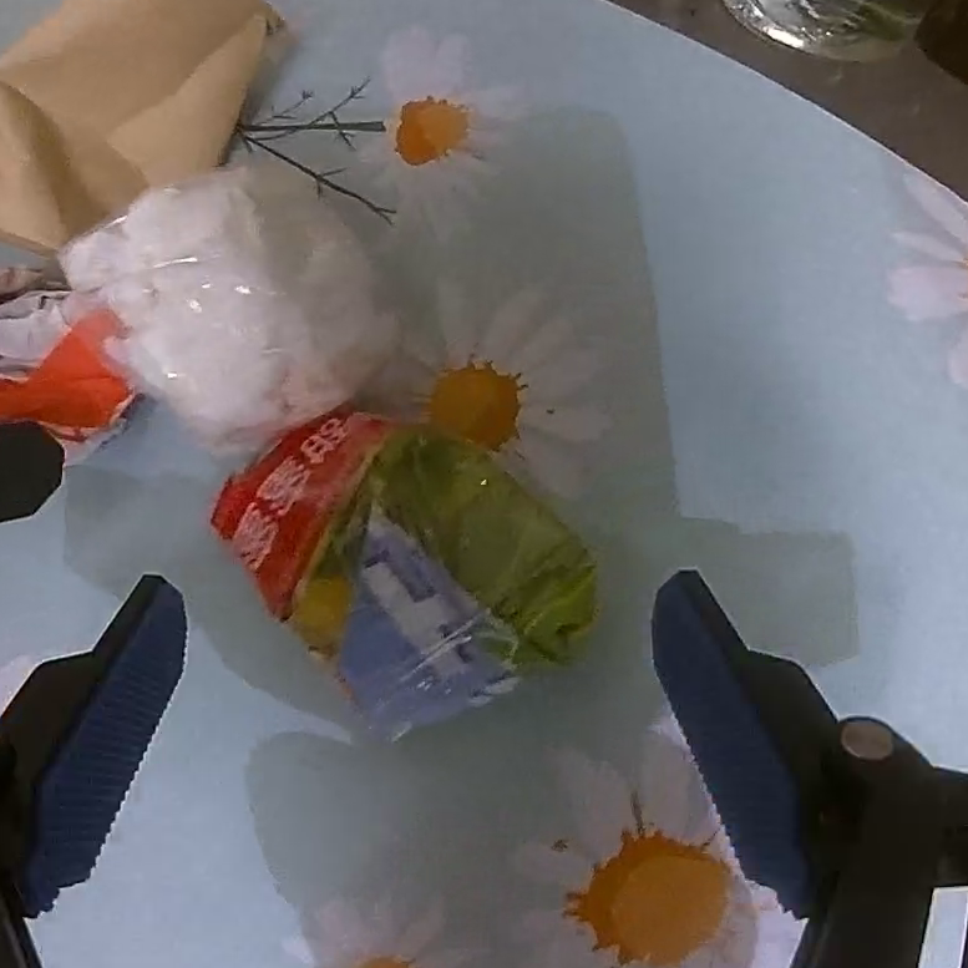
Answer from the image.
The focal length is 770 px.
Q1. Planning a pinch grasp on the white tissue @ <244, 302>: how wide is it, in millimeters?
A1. 48

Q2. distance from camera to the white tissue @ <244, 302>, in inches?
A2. 4.7

